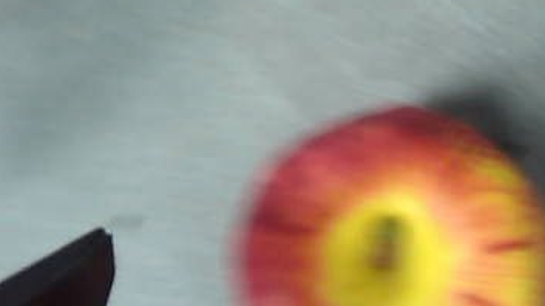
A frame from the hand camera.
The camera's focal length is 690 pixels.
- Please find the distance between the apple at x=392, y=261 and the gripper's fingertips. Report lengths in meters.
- Around 0.022m
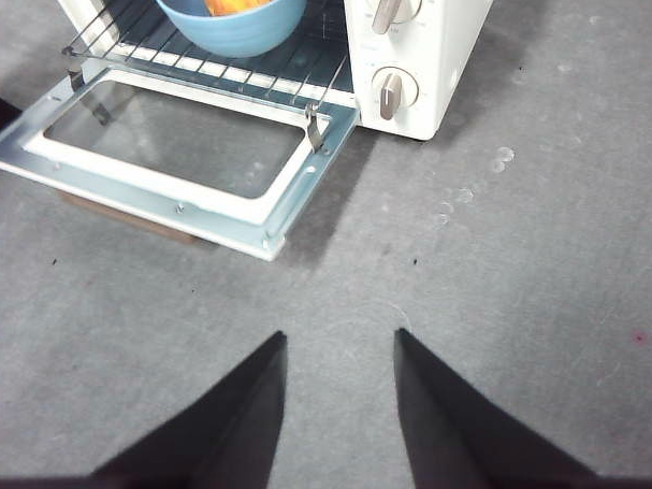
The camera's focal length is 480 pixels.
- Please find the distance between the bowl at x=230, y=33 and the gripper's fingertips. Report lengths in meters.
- Around 0.290m
